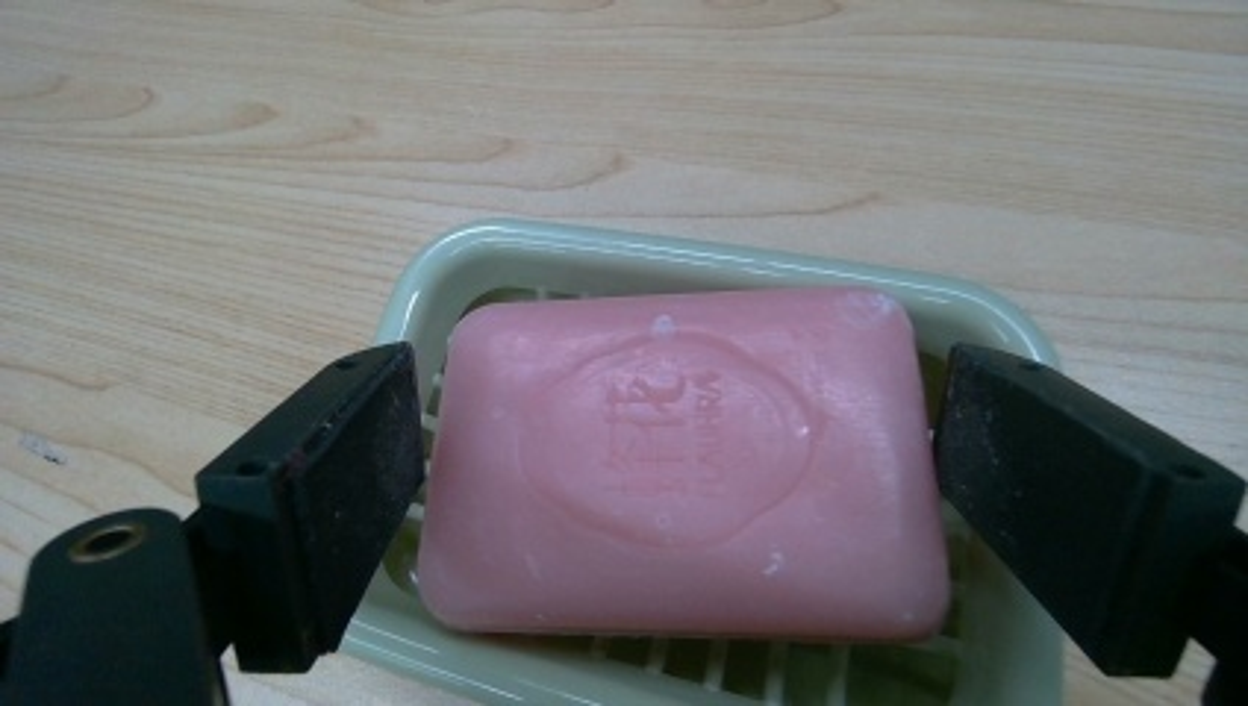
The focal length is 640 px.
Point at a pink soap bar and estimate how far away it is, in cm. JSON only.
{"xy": [681, 480], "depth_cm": 9.3}
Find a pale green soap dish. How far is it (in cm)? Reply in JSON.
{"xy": [504, 260], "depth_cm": 13.4}
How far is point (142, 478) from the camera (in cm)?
16.0
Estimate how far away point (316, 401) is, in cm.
7.7
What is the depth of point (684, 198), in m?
0.164
